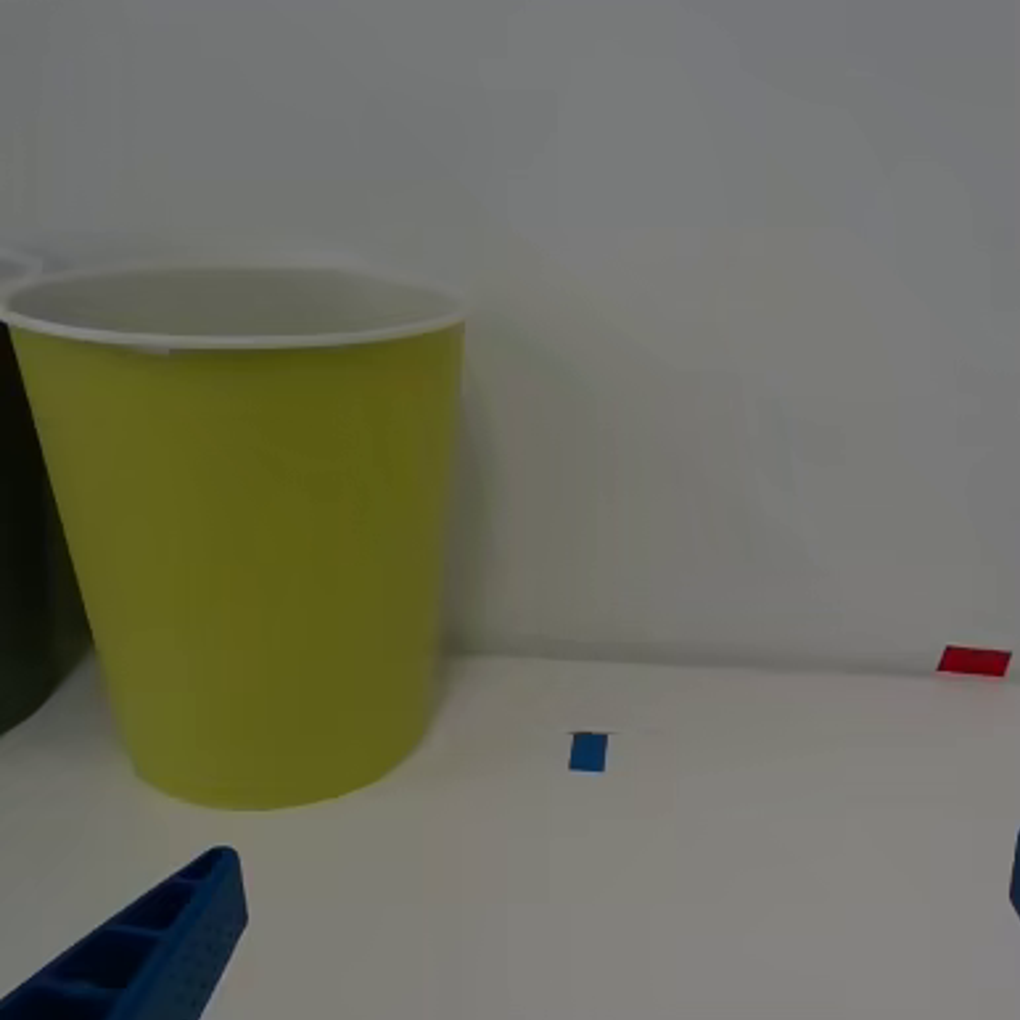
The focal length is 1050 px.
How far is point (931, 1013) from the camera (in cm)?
40.5
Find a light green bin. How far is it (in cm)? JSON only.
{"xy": [265, 543], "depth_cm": 42.6}
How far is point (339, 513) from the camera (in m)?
0.437
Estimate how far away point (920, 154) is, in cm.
52.9
